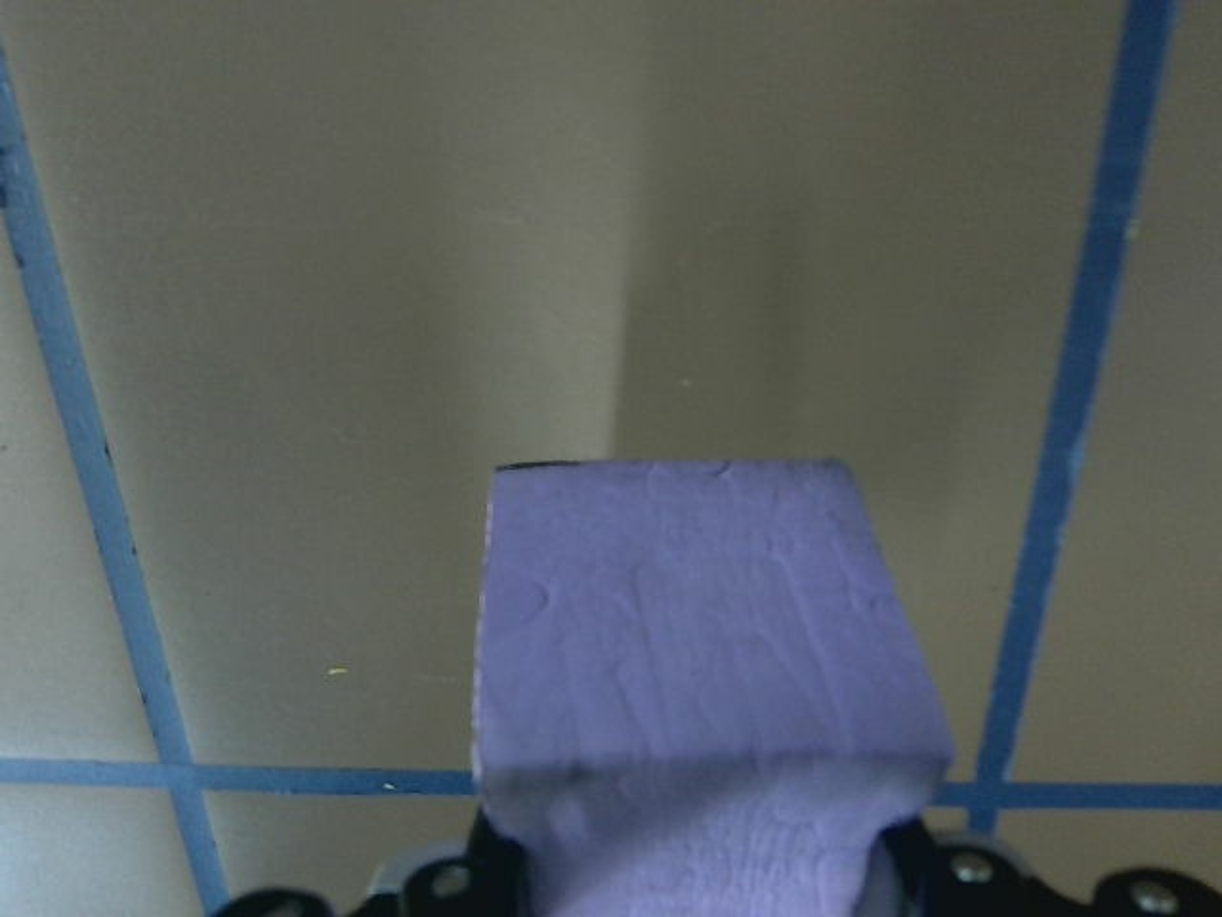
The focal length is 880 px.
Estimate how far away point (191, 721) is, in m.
0.258
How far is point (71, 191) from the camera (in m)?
0.194
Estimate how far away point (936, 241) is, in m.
0.191
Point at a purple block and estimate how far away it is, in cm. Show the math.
Location: (711, 717)
Edges: (478, 689), (934, 689)
Span in the image = 934 - 478 = 456 px
Actual span: about 6.1 cm
Depth = focal length * actual span / span in the image = 880 * 6.1 / 456 = 11.8 cm
